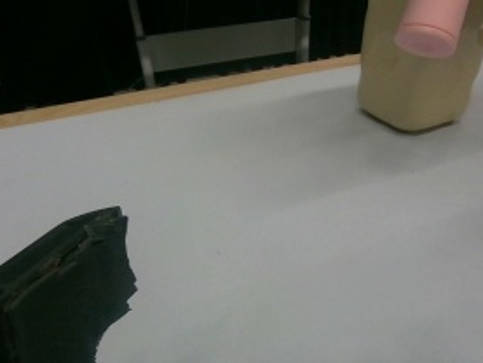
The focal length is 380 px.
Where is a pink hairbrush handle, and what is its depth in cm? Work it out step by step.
Position in the image: (429, 30)
Edge pixels: (404, 17), (459, 32)
Apparent size = sqrt((459 - 404)**2 + (32 - 17)**2) = 57 px
Physical size ~ 2.9 cm
Depth = focal length * physical size / apparent size = 380 * 2.9 / 57 = 19.3 cm
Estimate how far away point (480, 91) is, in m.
0.417
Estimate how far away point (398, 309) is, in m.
0.189
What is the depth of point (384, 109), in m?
0.341
